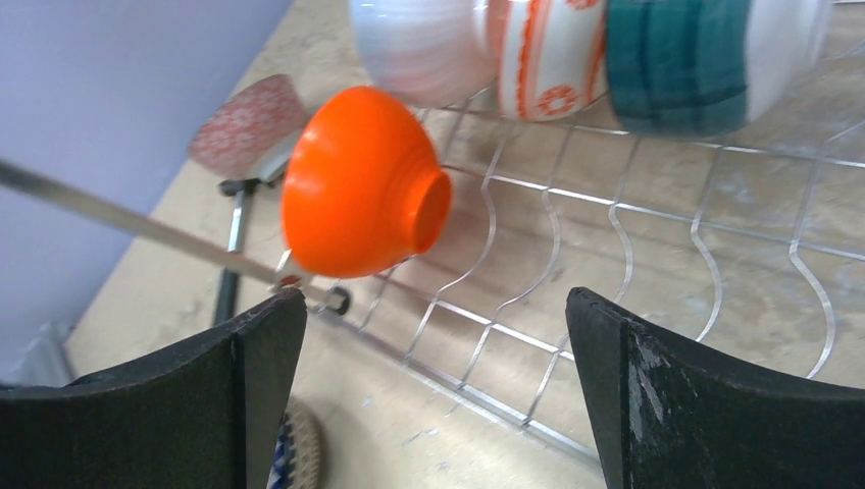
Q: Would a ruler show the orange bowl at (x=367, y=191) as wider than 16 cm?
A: No.
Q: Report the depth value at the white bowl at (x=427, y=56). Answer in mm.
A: Approx. 239 mm.
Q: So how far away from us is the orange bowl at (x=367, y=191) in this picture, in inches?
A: Approx. 8.4 in.
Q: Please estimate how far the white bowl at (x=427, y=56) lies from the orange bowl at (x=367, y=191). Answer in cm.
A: Approx. 8.6 cm.
